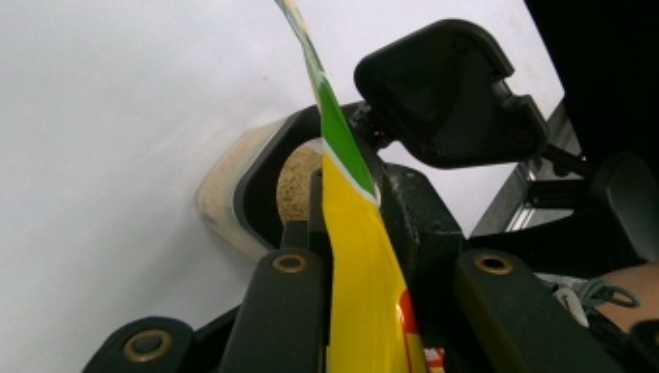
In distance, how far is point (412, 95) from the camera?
0.618 ft

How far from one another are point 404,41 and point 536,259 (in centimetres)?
42.8

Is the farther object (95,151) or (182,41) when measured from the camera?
(182,41)

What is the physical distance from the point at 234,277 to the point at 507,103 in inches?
7.31

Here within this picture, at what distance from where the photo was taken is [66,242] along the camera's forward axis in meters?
0.215

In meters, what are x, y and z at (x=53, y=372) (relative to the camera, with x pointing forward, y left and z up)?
(0.210, 0.142, -0.095)

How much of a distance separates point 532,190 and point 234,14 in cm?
139.7

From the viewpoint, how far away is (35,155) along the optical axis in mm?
208

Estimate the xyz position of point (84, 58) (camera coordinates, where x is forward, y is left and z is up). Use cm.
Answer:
(22.1, 13.1, 6.8)

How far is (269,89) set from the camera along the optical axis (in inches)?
10.96

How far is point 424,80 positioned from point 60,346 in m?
0.223

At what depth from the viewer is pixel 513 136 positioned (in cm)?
17.6

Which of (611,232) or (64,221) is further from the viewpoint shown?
(611,232)

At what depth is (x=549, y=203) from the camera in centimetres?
138.9

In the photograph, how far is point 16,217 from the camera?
203 millimetres

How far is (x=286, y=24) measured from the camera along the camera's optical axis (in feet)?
0.938

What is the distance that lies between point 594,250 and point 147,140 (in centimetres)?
44.6

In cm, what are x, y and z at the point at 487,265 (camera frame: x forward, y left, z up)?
(7.5, -2.8, -1.4)

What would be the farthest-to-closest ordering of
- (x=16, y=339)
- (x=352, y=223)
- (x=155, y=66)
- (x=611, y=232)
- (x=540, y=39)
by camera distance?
(x=540, y=39) > (x=611, y=232) > (x=155, y=66) > (x=16, y=339) > (x=352, y=223)

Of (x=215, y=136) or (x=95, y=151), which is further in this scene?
(x=215, y=136)

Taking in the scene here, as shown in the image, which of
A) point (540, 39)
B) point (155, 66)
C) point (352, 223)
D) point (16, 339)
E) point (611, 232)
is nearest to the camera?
point (352, 223)

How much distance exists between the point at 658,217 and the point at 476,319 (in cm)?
47.8

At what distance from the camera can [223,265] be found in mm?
260
